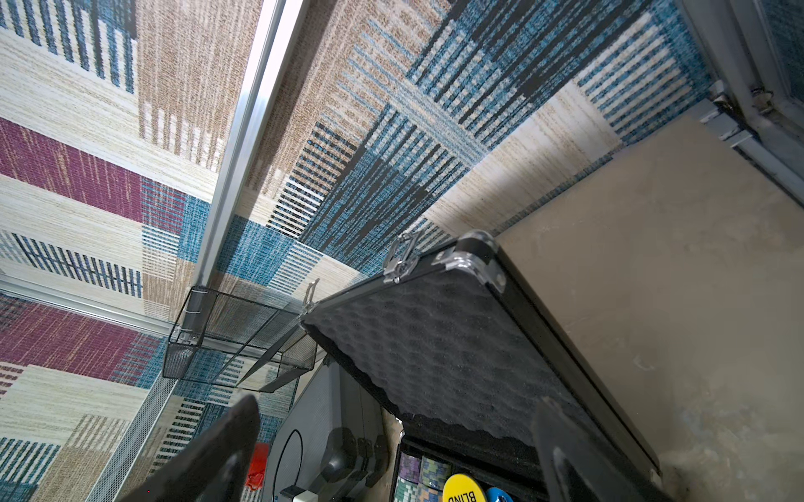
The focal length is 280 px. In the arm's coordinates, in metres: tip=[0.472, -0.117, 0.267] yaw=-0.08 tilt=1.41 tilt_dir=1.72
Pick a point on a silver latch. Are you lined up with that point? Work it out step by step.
Silver latch: at (398, 265)
Going straight down, the gripper lands at: (691, 499)
Error right in the picture ≈ -0.016 m
Error up in the picture ≈ 0.081 m
Picture right, in the arm's axes = (cos(yaw), sin(yaw)) = (cos(-0.08), sin(-0.08)) = (0.997, -0.080)
Picture up, in the arm's axes = (-sin(yaw), cos(yaw)) = (0.080, 0.997)
Move = error right * picture right + error up * picture up = -0.016 * (0.997, -0.080) + 0.081 * (0.080, 0.997) = (-0.009, 0.082) m
New position = tip + move = (0.472, -0.117) + (-0.009, 0.082) = (0.463, -0.035) m
Length of the move = sqrt((-0.009)^2 + 0.082^2) = 0.082 m
Lined up (within 0.02 m)? 0.082 >= 0.02, so no
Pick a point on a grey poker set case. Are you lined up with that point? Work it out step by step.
Grey poker set case: at (442, 333)
Going straight down, the gripper lands at: (691, 499)
Error right in the picture ≈ -0.031 m
Error up in the picture ≈ 0.065 m
Picture right, in the arm's axes = (cos(yaw), sin(yaw)) = (cos(-0.08), sin(-0.08)) = (0.997, -0.080)
Picture up, in the arm's axes = (-sin(yaw), cos(yaw)) = (0.080, 0.997)
Move = error right * picture right + error up * picture up = -0.031 * (0.997, -0.080) + 0.065 * (0.080, 0.997) = (-0.026, 0.067) m
New position = tip + move = (0.472, -0.117) + (-0.026, 0.067) = (0.446, -0.050) m
Length of the move = sqrt((-0.026)^2 + 0.067^2) = 0.072 m
Lined up (within 0.02 m)? 0.072 >= 0.02, so no
